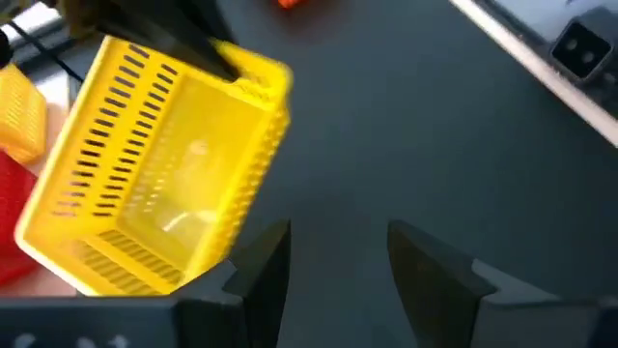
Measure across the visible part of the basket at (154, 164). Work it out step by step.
True span ≈ 11.3 cm
Opposite edges: (67, 124), (247, 208)
Apparent span = √((247 - 67)² + (208 - 124)²) = 199 px
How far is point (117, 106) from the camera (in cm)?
19.1
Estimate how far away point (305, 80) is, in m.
0.365
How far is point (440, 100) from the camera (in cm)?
32.0
